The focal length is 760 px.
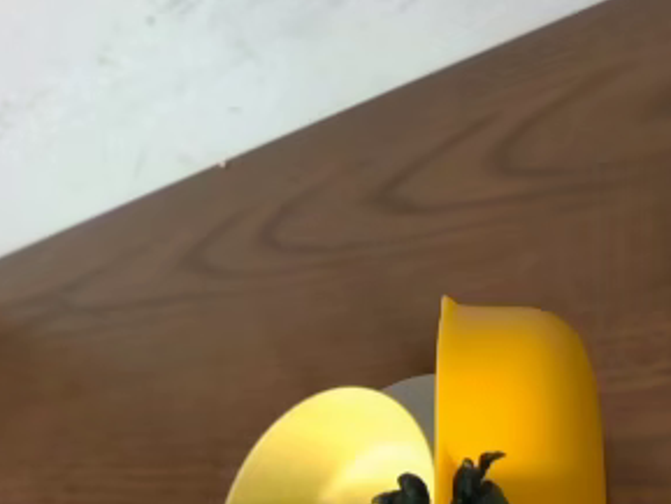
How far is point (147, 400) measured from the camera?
0.582 metres

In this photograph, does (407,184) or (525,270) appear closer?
(525,270)

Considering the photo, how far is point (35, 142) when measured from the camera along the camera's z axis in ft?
2.348

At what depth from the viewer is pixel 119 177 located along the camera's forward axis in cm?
73.8

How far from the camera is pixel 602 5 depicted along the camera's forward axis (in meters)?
0.473

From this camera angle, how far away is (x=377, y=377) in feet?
1.447

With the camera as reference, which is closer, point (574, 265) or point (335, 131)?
point (574, 265)

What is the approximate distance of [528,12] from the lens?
49.3 centimetres

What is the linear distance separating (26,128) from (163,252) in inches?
6.41

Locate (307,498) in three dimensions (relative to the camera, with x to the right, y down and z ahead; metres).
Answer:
(-0.012, 0.116, 0.355)

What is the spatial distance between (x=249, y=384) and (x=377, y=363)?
109 millimetres

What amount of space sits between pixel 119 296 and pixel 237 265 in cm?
15.3

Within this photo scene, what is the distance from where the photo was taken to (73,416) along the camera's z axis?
25.19 inches

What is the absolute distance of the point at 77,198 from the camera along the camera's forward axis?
77.8 cm

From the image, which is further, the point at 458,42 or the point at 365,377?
the point at 458,42

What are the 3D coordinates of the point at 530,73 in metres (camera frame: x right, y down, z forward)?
(0.129, -0.117, 0.486)

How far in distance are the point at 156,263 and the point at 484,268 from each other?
34.4 cm

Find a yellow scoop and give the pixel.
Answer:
(525,435)
